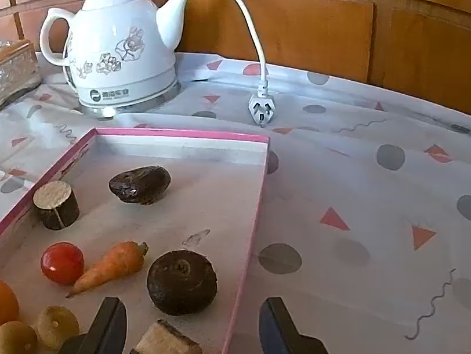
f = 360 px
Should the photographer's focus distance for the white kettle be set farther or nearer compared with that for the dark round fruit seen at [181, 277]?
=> farther
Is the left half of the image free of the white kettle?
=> no
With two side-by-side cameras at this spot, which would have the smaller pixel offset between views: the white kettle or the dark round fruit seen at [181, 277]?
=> the white kettle
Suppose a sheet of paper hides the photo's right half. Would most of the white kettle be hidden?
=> no
